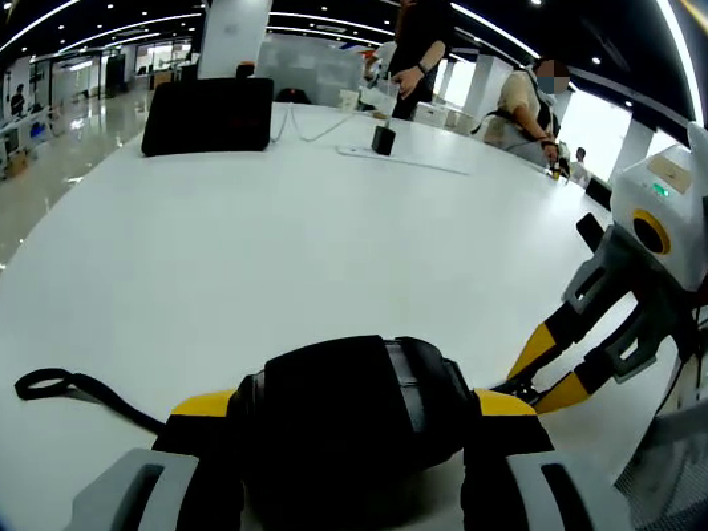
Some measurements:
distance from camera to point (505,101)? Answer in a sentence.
The photo places point (505,101) at a depth of 119.4 cm.

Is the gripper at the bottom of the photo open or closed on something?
Closed on a black object

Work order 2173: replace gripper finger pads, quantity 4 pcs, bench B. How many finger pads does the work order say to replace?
4 pcs

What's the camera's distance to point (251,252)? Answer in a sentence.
The distance between the camera and point (251,252) comes out to 23.7 cm.

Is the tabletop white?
Yes, the tabletop is white.

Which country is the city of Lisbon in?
Lisbon is in Portugal.

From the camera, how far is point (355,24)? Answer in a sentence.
Point (355,24) is at a depth of 435.7 cm.

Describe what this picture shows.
A gripper with yellow-tipped fingers holds a black object over a white table, with another gripper on the right and people standing in a bright office behind.

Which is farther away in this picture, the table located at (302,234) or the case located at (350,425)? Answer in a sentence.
Measured from the camera, the farther of the table located at (302,234) and the case located at (350,425) is the table.

